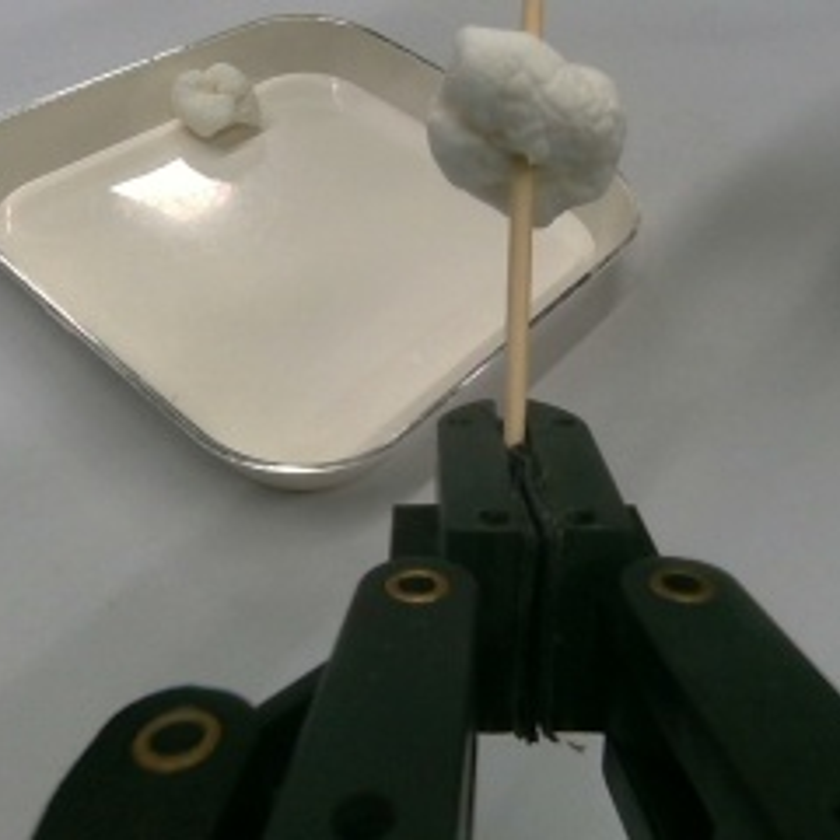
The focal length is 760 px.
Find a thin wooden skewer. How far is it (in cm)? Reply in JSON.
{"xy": [523, 236], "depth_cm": 11.4}
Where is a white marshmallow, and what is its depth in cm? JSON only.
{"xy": [526, 106], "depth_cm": 9.9}
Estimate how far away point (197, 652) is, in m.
0.145
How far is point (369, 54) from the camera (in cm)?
26.0
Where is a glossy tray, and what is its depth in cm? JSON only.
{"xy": [271, 264], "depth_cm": 20.9}
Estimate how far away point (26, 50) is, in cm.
26.1
